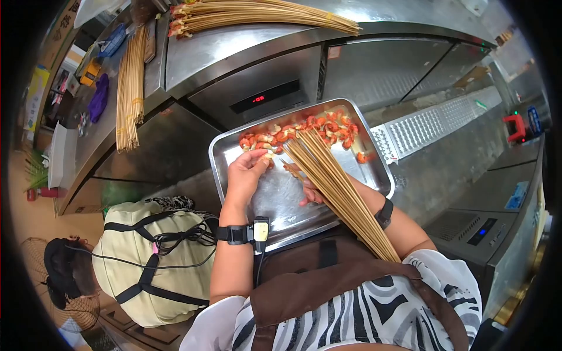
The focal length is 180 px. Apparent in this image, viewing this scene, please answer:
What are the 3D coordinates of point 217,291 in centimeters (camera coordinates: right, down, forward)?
(-12.1, 22.7, 26.4)

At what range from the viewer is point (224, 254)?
0.957ft

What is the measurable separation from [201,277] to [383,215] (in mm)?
494

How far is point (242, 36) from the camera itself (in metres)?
0.284

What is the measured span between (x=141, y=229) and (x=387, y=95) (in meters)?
1.430

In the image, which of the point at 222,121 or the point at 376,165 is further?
the point at 222,121

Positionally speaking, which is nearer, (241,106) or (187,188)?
(241,106)

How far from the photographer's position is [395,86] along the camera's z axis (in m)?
0.977

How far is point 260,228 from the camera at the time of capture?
32.8cm

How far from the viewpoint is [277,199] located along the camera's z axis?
1.383 feet

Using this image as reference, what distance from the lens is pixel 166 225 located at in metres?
0.412

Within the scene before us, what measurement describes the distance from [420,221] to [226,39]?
49.83 inches

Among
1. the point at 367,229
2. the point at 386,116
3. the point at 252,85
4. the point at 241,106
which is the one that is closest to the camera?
the point at 367,229

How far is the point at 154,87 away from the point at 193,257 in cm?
45.1

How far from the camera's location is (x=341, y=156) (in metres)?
0.441

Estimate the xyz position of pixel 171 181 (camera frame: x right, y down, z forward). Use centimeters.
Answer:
(-81.3, 8.3, 114.1)

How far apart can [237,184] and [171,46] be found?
40.3cm

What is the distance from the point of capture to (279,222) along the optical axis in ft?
1.346

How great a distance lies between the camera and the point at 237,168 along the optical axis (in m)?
0.341

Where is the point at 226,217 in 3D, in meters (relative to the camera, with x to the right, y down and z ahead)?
(-0.103, 0.087, 0.312)

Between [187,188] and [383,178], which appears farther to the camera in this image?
[187,188]

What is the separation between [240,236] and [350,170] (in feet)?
0.990

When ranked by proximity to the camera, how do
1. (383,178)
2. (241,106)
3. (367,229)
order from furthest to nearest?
(241,106) → (383,178) → (367,229)
